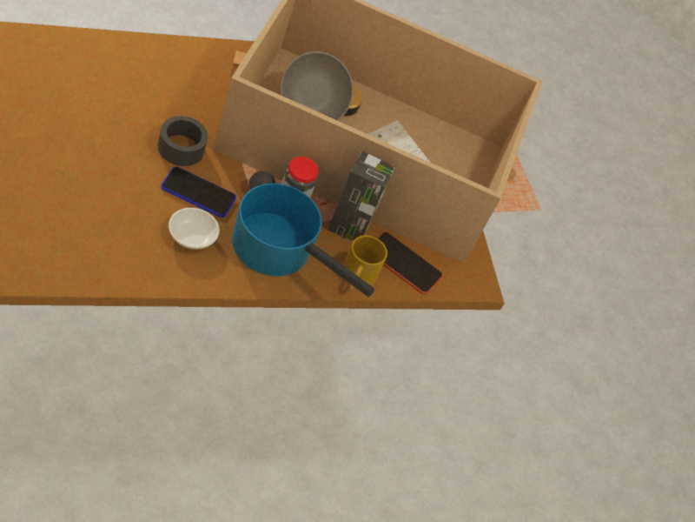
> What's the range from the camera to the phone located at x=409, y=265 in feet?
About 8.6 ft
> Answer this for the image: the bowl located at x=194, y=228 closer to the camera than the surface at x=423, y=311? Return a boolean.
True
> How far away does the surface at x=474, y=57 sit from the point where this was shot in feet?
About 9.1 ft
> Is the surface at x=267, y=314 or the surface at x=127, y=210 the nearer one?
The surface at x=127, y=210
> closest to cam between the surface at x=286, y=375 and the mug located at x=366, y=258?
The mug located at x=366, y=258
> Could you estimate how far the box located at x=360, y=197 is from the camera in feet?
About 8.3 ft
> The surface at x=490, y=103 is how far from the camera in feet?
About 9.3 ft
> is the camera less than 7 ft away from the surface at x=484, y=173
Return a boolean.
False
